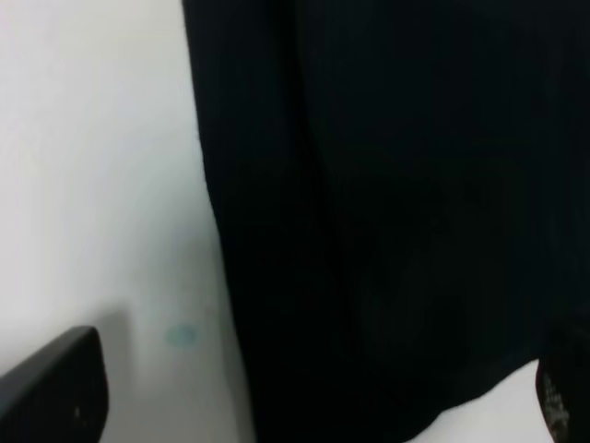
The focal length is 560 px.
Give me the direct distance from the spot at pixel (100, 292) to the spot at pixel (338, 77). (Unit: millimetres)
83

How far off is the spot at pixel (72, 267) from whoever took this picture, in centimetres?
13.2

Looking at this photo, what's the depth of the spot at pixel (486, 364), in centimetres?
19.2

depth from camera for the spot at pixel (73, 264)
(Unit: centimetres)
13.2

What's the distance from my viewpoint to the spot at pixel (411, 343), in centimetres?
17.4

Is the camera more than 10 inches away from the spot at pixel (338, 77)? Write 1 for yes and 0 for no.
0

